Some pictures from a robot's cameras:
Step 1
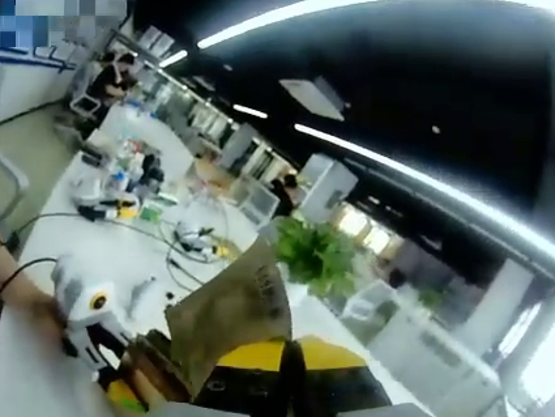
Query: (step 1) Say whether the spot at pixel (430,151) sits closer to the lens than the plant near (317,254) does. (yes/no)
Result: No
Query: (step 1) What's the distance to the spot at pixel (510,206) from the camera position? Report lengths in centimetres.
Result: Roughly 288 cm
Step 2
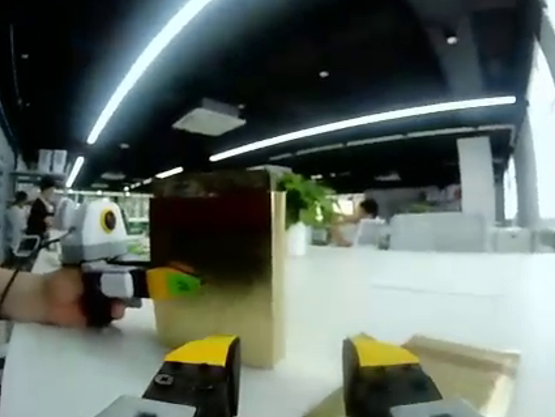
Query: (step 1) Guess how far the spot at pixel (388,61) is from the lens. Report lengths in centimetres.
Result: Roughly 251 cm
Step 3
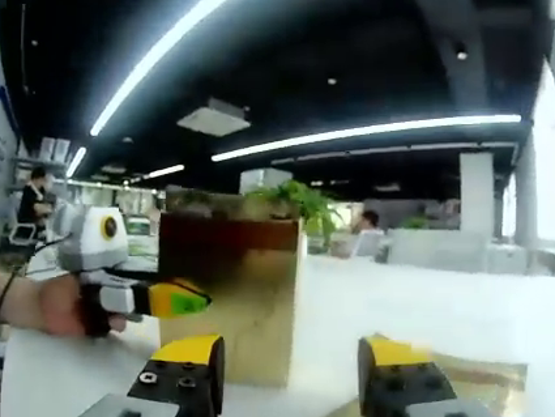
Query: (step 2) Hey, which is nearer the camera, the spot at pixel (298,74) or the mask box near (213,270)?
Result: The mask box near (213,270)
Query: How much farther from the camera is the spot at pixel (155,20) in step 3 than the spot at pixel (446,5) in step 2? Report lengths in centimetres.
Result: 48 cm
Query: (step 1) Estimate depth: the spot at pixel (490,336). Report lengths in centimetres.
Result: Roughly 351 cm
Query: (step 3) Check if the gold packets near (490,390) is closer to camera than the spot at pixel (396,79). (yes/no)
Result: Yes
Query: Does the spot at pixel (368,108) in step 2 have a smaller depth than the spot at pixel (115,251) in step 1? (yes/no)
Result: No
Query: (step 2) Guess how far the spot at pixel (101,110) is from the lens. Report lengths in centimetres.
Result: Roughly 384 cm
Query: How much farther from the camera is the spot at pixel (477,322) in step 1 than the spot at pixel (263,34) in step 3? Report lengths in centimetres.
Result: 124 cm
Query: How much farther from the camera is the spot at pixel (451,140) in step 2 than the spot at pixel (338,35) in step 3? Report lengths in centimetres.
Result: 220 cm
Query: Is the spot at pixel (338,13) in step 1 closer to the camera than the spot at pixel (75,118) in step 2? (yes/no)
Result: Yes
